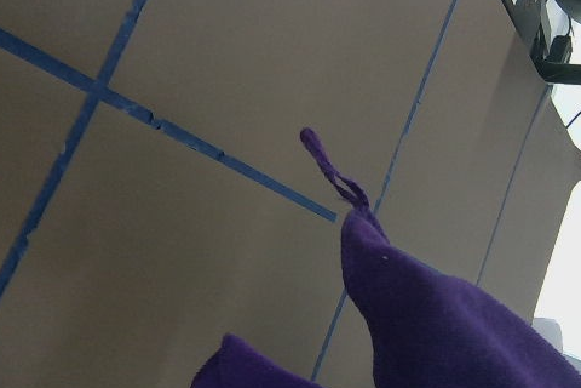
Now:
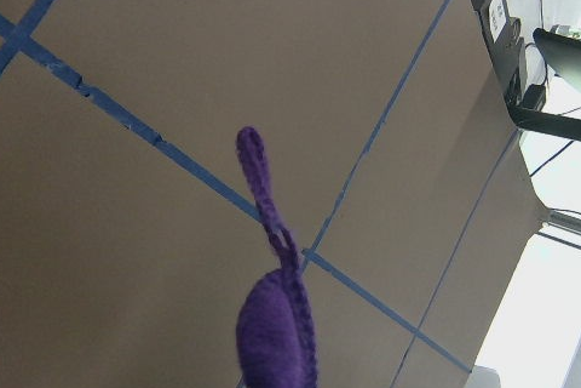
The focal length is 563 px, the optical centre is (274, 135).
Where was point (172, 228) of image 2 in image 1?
[243, 231]
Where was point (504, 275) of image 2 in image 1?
[552, 227]
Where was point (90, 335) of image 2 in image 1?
[186, 334]
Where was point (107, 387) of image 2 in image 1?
hidden
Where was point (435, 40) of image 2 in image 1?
[456, 17]
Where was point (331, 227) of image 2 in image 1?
[381, 208]
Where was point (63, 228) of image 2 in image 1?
[153, 246]
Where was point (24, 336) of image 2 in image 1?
[134, 343]
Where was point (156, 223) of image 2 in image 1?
[229, 229]
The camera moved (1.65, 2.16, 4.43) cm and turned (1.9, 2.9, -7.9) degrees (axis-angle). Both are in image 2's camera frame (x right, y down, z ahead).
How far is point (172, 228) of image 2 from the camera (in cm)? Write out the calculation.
Match in image 1: (243, 231)
Lens distortion: small
With the camera's turn undone = (243, 231) rotated by (-1.9, -2.9, 7.9) degrees = (200, 244)
Parallax in x = 200 - 172 = 28 px
Pixels from centre = 200 - 274 = -74 px
Depth = (focal length * move right - pixels from centre * move ahead) / parallax = (563 * 1.65 - (-74) * 4.43) / 28 = (928.95 - (-327.82)) / 28 = 1256.77 / 28 = 44.9 cm
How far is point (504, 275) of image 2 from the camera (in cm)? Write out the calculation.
Match in image 1: (552, 227)
Lens distortion: small
With the camera's turn undone = (552, 227) rotated by (-1.9, -2.9, 7.9) degrees = (503, 279)
Parallax in y = 279 - 275 = 4 px, too small to triangulate
Estimated depth ≈ 121.7 cm
